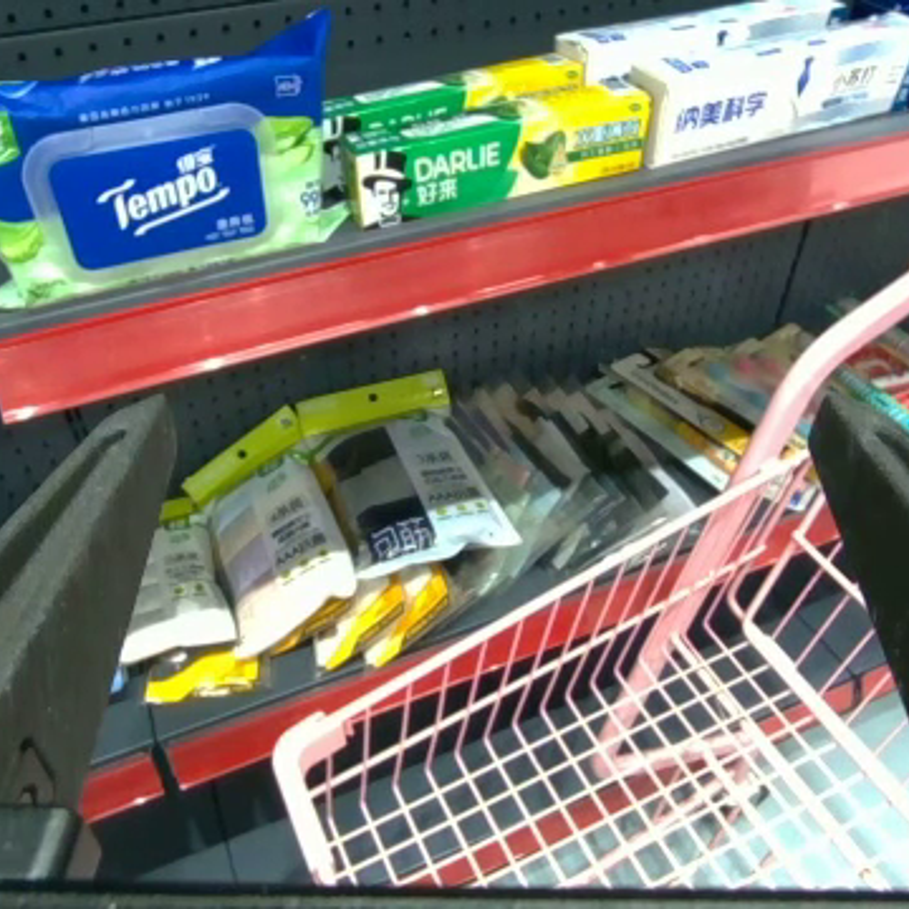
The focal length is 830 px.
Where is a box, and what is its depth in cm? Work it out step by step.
Position in the image: (430, 167)
Edges: (490, 107), (509, 196)
Apparent size = sqrt((509 - 490)^2 + (196 - 107)^2) = 91 px
Real size ≈ 5.2 cm
Distance = focal length * real size / apparent size = 830 * 5.2 / 91 = 47.4 cm
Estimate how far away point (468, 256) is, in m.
0.486
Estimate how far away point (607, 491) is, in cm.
94.2
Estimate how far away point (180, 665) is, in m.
0.749
